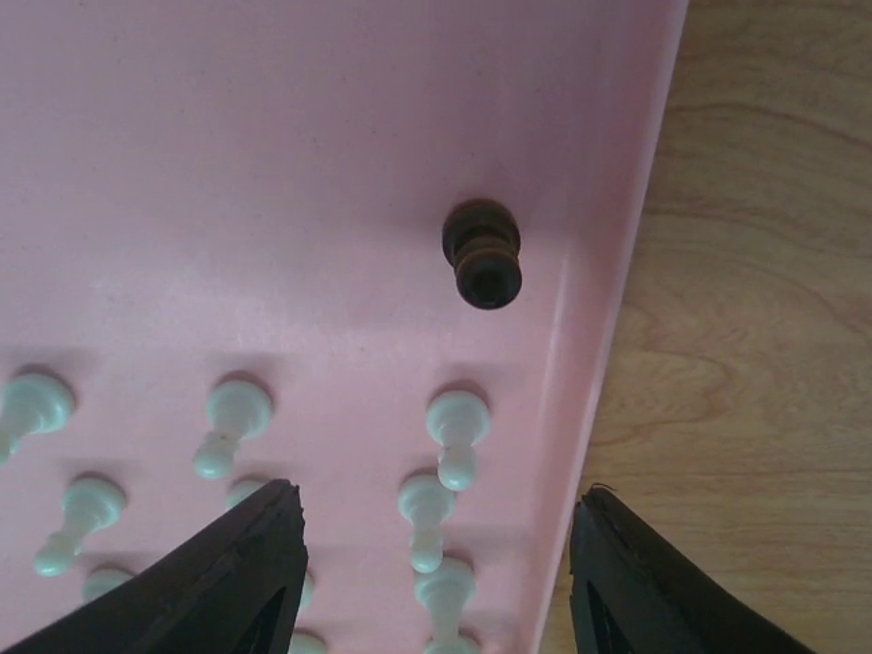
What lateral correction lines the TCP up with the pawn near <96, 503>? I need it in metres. left by 0.094
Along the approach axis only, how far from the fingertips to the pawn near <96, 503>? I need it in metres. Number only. 0.035
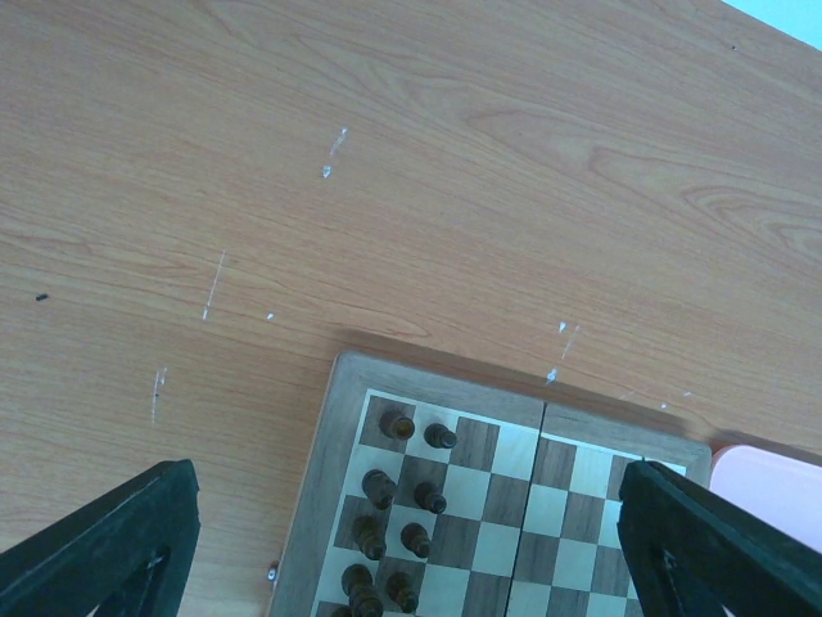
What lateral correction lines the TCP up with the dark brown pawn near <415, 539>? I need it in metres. right by 0.004
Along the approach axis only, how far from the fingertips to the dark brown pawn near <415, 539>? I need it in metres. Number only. 0.142
